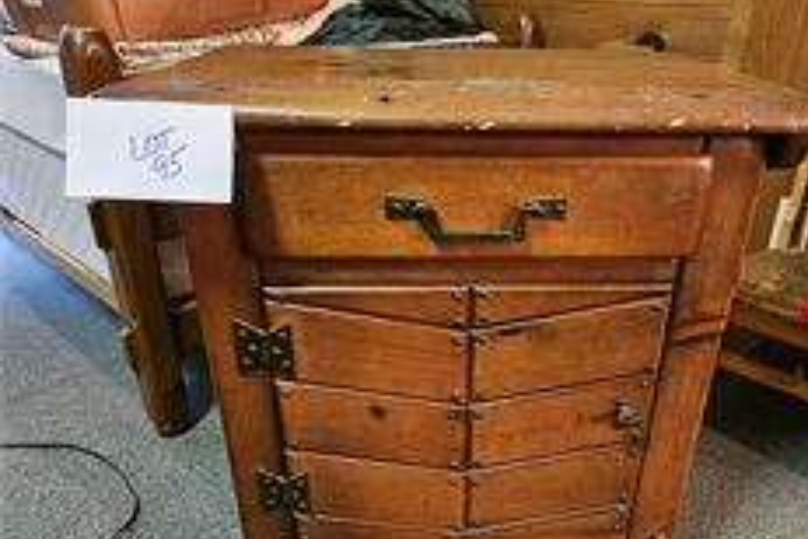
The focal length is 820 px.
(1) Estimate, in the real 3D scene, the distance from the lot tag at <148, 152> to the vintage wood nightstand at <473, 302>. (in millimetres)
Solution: My estimate is 286 mm.
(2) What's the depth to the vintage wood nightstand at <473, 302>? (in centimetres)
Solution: The depth is 71.1 cm.
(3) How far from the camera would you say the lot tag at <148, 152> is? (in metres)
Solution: Depth: 0.602 m.
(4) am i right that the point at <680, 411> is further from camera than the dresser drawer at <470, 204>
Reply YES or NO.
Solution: YES.
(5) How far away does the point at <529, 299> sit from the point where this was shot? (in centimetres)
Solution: It's roughly 71.5 cm from the lens.
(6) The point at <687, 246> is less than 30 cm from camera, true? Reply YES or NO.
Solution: NO.
